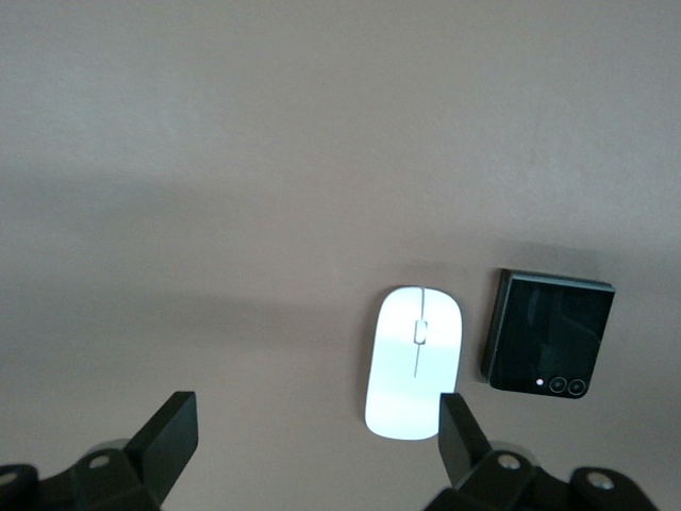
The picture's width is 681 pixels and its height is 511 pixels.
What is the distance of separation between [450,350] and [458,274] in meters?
0.05

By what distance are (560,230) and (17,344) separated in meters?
0.39

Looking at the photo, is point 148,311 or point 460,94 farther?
point 148,311

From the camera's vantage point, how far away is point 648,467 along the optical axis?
310 mm

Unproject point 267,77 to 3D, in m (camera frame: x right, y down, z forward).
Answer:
(-0.048, -0.116, 0.260)

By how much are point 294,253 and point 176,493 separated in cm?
21.0

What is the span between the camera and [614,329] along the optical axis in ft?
0.95

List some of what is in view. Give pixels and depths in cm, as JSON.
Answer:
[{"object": "phone", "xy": [548, 333], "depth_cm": 27.6}, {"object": "mouse", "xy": [414, 362], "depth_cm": 26.9}]

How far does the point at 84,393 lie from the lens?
0.30m

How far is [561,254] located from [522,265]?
0.03 meters

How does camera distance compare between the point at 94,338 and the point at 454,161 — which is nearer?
the point at 454,161

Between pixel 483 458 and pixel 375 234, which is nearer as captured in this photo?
pixel 483 458

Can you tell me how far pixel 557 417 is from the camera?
0.30 meters

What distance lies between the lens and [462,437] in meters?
0.12

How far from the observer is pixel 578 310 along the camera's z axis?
0.896 ft

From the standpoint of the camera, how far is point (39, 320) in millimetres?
289

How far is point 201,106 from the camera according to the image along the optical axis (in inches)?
10.36

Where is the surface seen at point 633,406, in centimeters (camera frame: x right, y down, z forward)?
(21.3, 10.7, 30.1)
